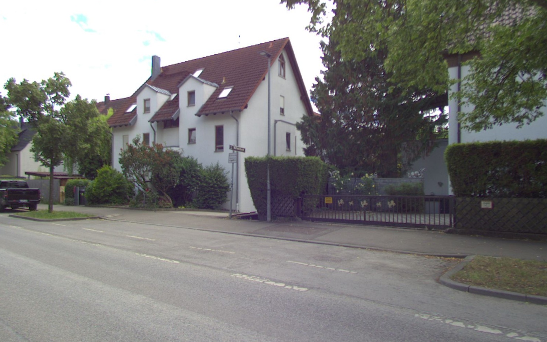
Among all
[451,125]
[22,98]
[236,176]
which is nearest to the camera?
[451,125]

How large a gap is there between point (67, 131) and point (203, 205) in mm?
7943

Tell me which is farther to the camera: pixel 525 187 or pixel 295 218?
pixel 295 218

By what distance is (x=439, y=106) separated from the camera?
73.9 ft

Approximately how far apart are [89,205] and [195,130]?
8388 millimetres

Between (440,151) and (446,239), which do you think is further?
(440,151)

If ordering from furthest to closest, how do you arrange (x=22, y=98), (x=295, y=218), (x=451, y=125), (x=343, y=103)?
(x=343, y=103)
(x=22, y=98)
(x=451, y=125)
(x=295, y=218)

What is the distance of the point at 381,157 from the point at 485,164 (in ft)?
33.5

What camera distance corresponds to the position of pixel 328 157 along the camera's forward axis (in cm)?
2243

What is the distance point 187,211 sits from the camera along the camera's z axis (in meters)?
19.5

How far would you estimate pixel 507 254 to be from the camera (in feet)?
24.9

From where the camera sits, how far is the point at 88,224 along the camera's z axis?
48.2 ft

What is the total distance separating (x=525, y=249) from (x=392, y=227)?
145 inches

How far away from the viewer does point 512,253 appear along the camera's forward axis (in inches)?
301

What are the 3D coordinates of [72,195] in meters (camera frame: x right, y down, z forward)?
(-14.15, 1.65, 24.80)

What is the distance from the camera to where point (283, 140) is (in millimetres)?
25824

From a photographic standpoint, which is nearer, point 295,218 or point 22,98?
point 295,218

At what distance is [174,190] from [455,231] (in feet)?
53.4

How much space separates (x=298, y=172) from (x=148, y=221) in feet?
23.1

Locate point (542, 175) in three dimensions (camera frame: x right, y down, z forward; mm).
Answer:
(6220, 102, 8945)

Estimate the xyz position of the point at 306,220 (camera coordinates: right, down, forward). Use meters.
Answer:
(1.17, 1.74, 13.16)

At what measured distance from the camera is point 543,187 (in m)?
9.02

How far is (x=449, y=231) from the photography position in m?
10.1
